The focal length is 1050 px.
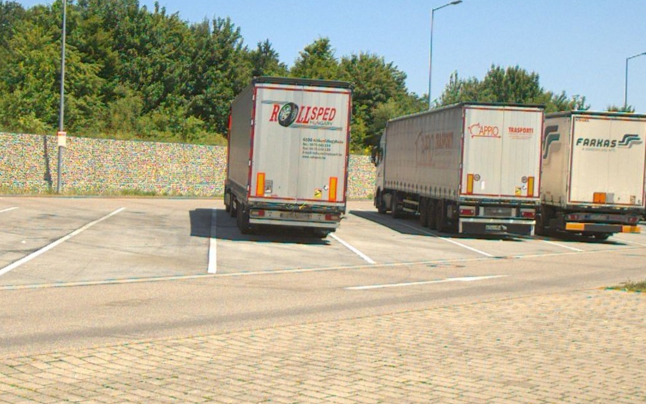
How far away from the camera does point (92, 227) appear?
28416mm

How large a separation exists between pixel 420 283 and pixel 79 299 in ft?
20.1

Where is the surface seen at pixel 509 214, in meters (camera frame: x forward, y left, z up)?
(32.94, -5.73, -0.37)

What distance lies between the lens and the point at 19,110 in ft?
161

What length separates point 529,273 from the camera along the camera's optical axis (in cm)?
2035

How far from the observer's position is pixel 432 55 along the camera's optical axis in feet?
229

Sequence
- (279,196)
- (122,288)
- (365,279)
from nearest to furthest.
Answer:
(122,288) → (365,279) → (279,196)

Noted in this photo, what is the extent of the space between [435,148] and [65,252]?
1788cm

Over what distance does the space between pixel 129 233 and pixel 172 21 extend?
34.2 m

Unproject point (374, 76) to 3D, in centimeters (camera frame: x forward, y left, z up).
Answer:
(7231, -353, 817)

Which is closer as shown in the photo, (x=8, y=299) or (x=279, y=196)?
(x=8, y=299)

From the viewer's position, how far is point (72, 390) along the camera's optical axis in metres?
6.91

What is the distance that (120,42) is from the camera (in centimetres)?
5596

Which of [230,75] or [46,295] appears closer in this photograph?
[46,295]

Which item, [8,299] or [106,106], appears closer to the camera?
[8,299]

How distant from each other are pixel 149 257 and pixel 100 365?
13431mm

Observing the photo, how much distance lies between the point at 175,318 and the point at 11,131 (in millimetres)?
38733

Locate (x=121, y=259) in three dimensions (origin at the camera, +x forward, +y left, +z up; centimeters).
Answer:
(2022, 393, -107)

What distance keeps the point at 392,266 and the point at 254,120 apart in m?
6.79

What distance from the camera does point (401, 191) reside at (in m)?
43.3

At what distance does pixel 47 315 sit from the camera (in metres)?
11.7

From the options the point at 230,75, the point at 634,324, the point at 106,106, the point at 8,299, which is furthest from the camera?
the point at 230,75

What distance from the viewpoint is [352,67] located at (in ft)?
240
